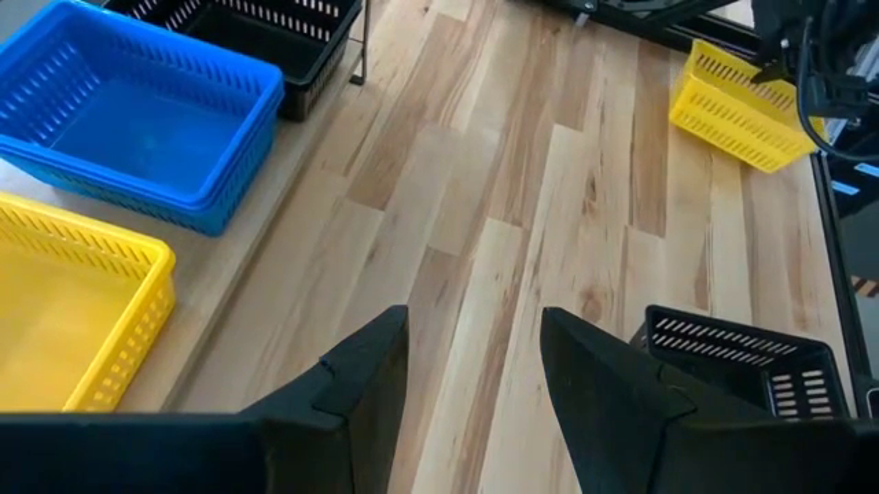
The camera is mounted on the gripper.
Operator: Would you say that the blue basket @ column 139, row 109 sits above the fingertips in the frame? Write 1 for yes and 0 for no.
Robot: 1
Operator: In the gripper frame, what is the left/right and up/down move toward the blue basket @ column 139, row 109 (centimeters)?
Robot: left: 24 centimeters, up: 4 centimeters
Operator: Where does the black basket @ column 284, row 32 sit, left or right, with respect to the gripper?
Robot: left
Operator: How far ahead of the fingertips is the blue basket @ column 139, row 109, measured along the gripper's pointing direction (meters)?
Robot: 0.25 meters
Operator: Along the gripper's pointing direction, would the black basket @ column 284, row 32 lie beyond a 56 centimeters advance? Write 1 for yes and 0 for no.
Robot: 0
